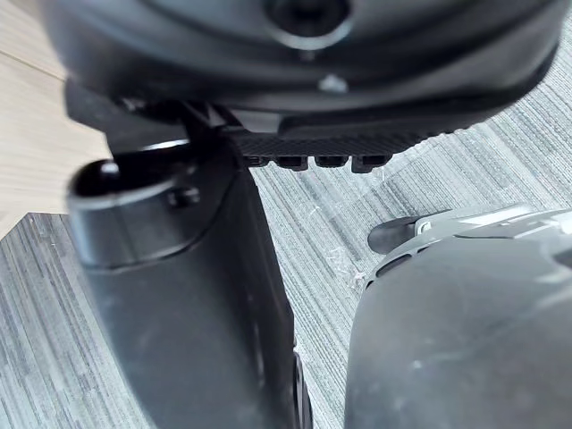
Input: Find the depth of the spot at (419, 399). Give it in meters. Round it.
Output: 0.08 meters
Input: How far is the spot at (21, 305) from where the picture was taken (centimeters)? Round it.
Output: 94 centimeters
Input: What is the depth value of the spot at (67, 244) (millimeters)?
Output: 863 millimeters
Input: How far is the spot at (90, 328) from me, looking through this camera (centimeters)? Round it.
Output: 82 centimeters
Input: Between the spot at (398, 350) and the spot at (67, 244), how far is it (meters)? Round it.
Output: 1.07 meters
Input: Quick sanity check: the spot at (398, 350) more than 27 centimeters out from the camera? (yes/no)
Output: No
